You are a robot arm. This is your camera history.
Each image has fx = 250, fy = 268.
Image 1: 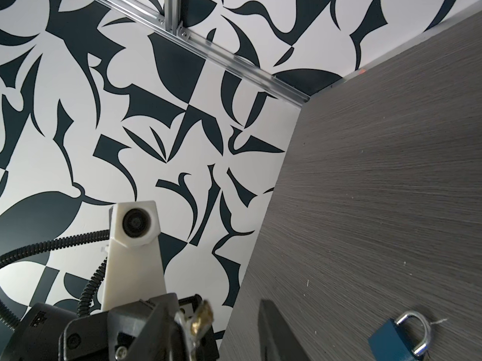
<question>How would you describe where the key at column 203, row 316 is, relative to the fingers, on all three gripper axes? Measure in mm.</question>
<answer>left: 3 mm, down: 5 mm, forward: 2 mm</answer>
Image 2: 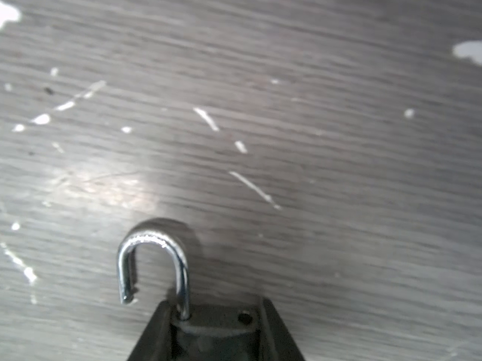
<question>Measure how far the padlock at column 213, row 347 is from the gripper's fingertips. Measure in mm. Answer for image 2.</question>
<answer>roughly 13 mm</answer>
